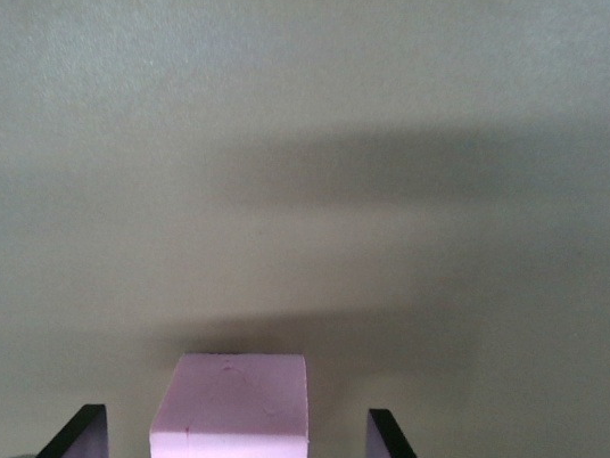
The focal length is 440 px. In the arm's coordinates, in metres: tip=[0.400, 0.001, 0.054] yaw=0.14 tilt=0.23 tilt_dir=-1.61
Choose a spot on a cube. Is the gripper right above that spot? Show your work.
Cube: at (231, 441)
Going straight down, the gripper lands at: (250, 346)
Offset right in the picture ≈ -0.004 m
Offset up in the picture ≈ -0.011 m
Picture right, in the arm's axes = (cos(yaw), sin(yaw)) = (cos(0.14), sin(0.14)) = (0.990, 0.140)
Picture up, in the arm's axes = (-sin(yaw), cos(yaw)) = (-0.140, 0.990)
Move = offset right · picture right + offset up · picture up = -0.004 · (0.990, 0.140) + (-0.011) · (-0.140, 0.990) = (-0.002, -0.011) m
Target = tip + move = (0.400, 0.001) + (-0.002, -0.011) = (0.398, -0.010) m
Length of the move = √((-0.002)² + (-0.011)²) = 0.011 m
Lined up (within 0.02 m)? 0.011 < 0.02, so yes
